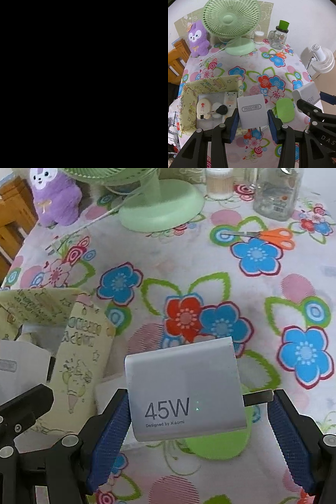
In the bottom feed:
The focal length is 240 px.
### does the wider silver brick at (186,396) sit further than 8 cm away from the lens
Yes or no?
Yes

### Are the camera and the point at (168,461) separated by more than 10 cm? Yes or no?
Yes

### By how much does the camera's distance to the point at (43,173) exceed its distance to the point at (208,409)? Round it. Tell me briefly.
Something like 26 cm.

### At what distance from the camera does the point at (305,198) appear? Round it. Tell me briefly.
Around 38 cm.

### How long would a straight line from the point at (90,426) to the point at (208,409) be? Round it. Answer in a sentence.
I'd say 5 cm.

